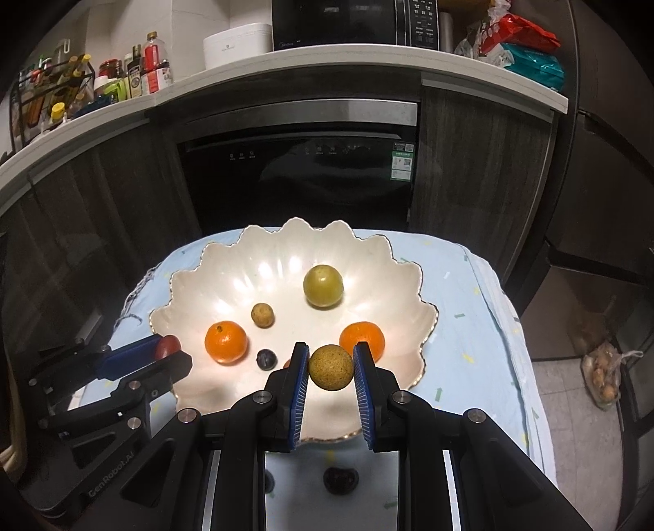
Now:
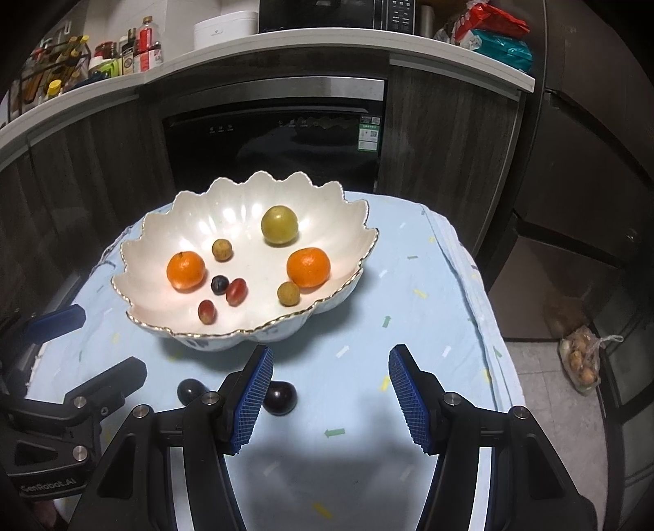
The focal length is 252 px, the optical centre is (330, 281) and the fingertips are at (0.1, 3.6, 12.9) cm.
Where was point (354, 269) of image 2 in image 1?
[414, 354]
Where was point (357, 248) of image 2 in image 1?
[413, 322]
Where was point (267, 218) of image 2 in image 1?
[310, 280]
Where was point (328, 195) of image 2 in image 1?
[374, 249]
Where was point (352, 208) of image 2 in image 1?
[403, 269]
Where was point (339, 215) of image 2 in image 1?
[387, 273]
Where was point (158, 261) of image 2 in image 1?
[193, 327]
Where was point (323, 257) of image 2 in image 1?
[378, 335]
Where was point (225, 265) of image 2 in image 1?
[268, 332]
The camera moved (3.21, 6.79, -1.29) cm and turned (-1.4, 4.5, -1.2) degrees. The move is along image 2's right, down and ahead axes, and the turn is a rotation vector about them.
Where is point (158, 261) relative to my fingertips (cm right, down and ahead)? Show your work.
Match in image 1: (193, 327)
Lens distortion: too large to triangulate
Depth: about 25.5 cm
Right of the camera: about -21.1 cm
Down from the camera: about -2.4 cm
Offset = (right, down, depth) - fingertips = (-21.1, -2.4, 25.5) - (0.1, 3.6, 12.9) = (-21.2, -6.0, 12.6) cm
Between the fingers? no
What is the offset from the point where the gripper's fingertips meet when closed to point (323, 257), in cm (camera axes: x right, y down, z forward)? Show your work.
Match in image 1: (378, 335)
Lens distortion: small
Corrected for the turn = (378, 335) rotated by (1.4, -4.5, 1.2) degrees = (357, 329)
Shift in y = 329 - 257 = 72 px
Pixels from centre = 329 - 281 = 48 px
Depth = (focal length * move down - pixels from centre * move ahead) / shift = (252 * 6.79 - 48 * (-1.29)) / 72 = (1711.08 - (-61.92)) / 72 = 1773 / 72 = 24.6 cm
Right of the camera = (x - centre x) * depth / focal length = (323 - 330) * 24.6 / 252 = -0.7 cm
Down from the camera = (y - centre y) * depth / focal length = (257 - 281) * 24.6 / 252 = -2.3 cm
Offset = (right, down, depth) - fingertips = (-0.7, -2.3, 24.6) - (0.1, 3.6, 12.9) = (-0.8, -5.9, 11.7) cm
Between the fingers? no
